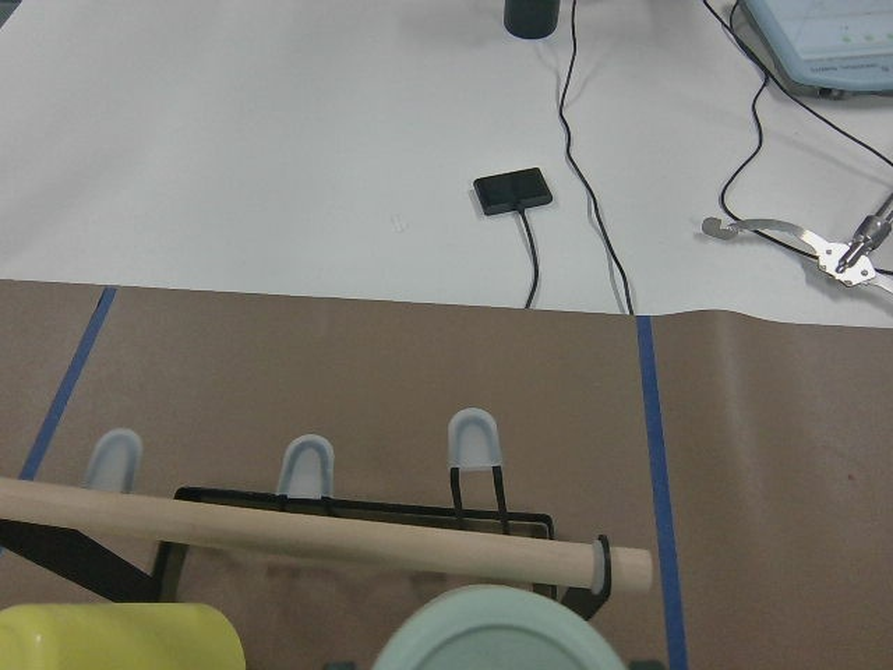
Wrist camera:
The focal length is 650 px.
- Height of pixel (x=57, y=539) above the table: 0.127 m
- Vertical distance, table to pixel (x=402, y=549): 0.179 m
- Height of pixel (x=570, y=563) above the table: 0.180 m
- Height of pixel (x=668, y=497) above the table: 0.000 m
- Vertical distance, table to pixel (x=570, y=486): 0.000 m
